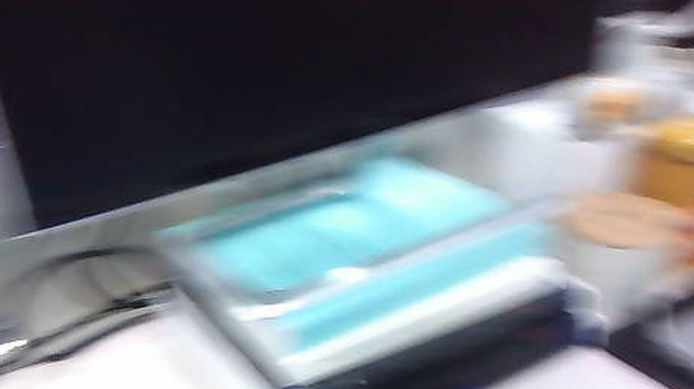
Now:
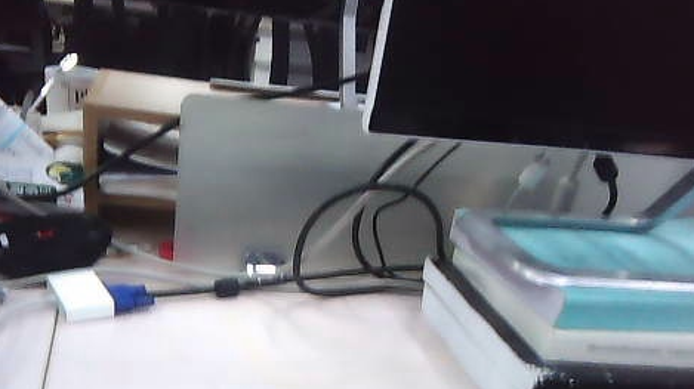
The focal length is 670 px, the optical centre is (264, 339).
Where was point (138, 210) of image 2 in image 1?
out of view
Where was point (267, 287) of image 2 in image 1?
[3, 369]
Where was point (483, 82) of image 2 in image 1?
[136, 139]
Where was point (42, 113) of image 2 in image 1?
out of view
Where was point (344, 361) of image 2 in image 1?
out of view
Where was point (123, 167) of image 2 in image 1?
out of view
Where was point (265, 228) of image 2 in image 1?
out of view
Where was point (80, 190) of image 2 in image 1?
out of view
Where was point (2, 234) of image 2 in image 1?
out of view
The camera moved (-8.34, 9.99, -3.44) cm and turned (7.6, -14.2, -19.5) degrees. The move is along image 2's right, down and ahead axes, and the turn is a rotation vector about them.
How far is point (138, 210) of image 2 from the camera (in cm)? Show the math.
Same point in image 1: out of view, so can't triangulate
Estimated depth ≈ 68.6 cm
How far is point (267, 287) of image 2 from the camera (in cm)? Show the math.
Same point in image 1: (3, 369)
Lens distortion: small
Without the rotation = (3, 369) rotated by (-7.6, 14.2, 19.5) degrees = (167, 396)
Shift in y = 396 - 287 = 109 px
Pixels from centre = 396 - 339 = 57 px
Depth = (focal length * move down - pixels from centre * move ahead) / shift = (670 * 9.99 - 57 * (-3.44)) / 109 = (6693.3 - (-196.08)) / 109 = 6889.38 / 109 = 63.2 cm
